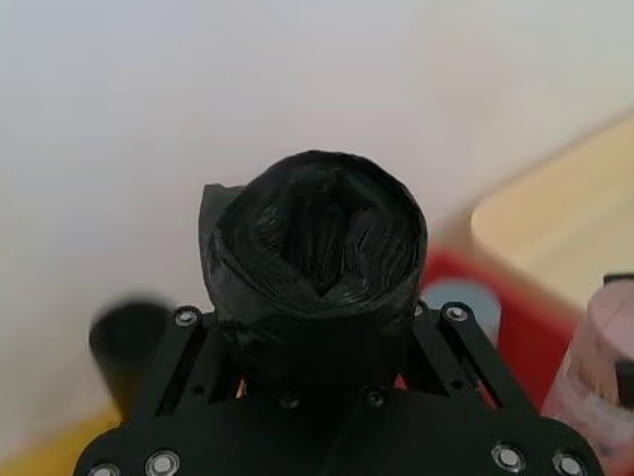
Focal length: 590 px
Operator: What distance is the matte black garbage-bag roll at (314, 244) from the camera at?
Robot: 135mm
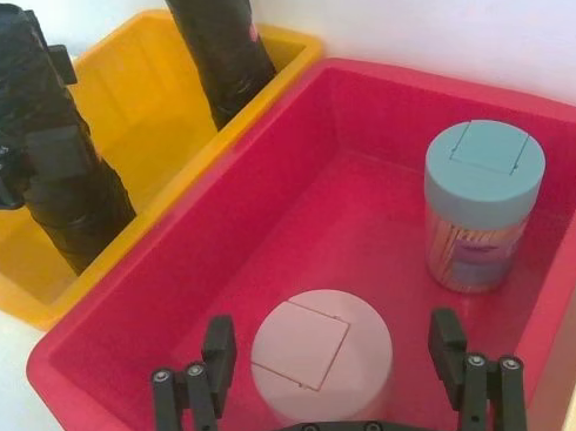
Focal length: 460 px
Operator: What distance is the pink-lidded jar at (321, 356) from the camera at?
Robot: 156mm
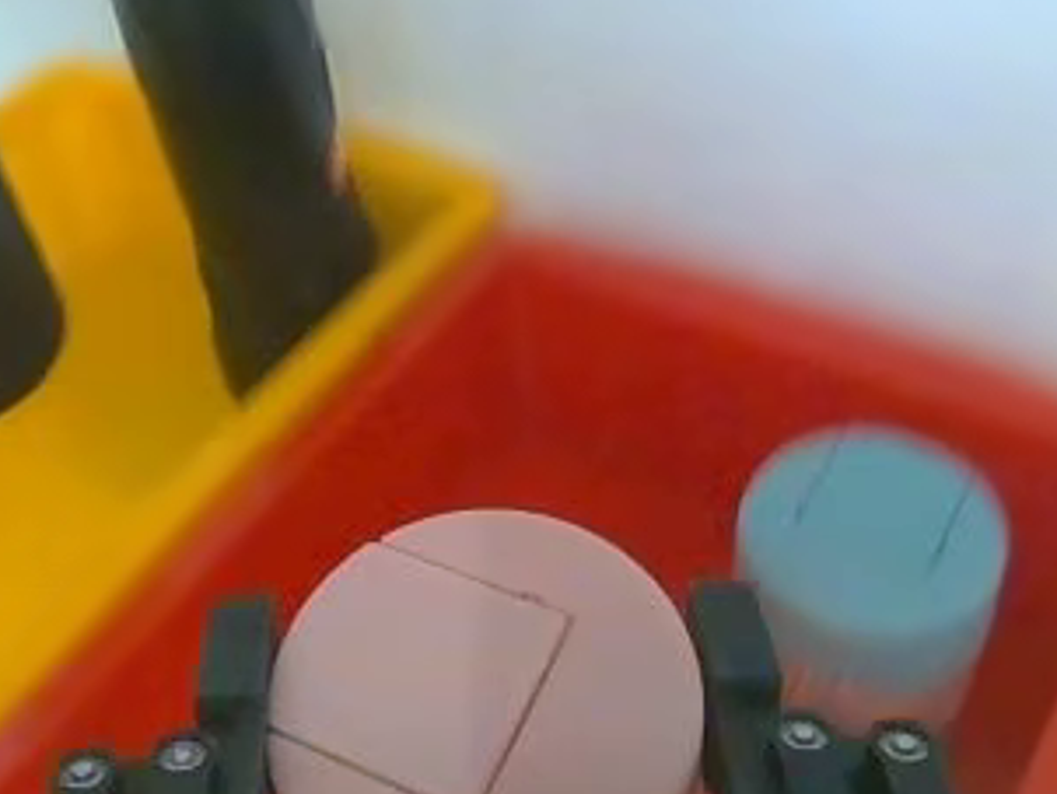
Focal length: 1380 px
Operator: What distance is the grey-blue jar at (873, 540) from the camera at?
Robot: 259mm
